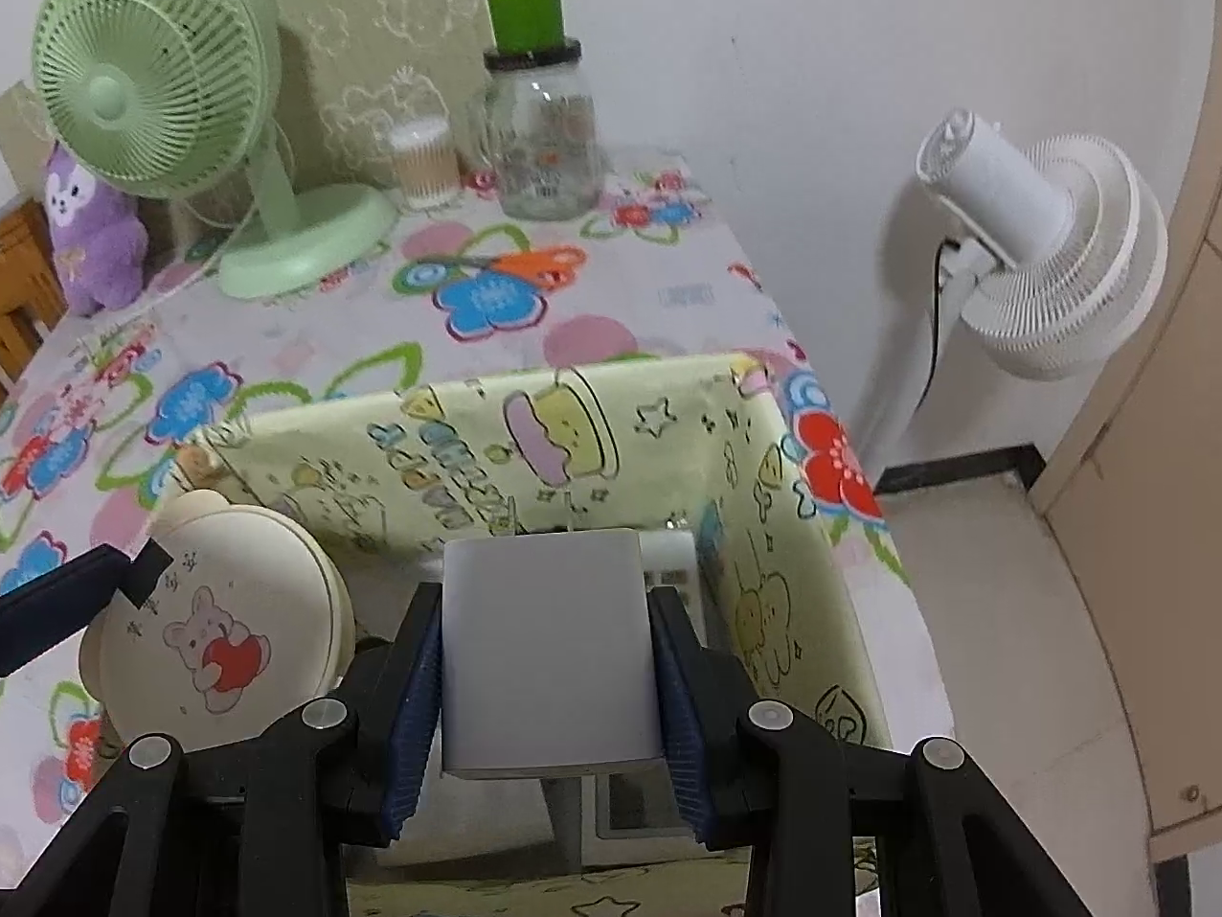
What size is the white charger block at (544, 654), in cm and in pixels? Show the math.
True size ≈ 3.7 cm
Endpoints: (444, 662), (651, 647)
Apparent size = √((651 - 444)² + (662 - 647)²) = 208 px
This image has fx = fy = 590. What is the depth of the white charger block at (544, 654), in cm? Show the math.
Distance = focal length · true size / apparent size = 590 · 3.7 / 208 = 10.5 cm
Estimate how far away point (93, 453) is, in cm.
33.6
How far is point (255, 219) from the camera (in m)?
0.471
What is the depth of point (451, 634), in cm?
10.3
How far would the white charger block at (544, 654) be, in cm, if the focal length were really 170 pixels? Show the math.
Distance = focal length · true size / apparent size = 170 · 3.7 / 208 = 3.0 cm
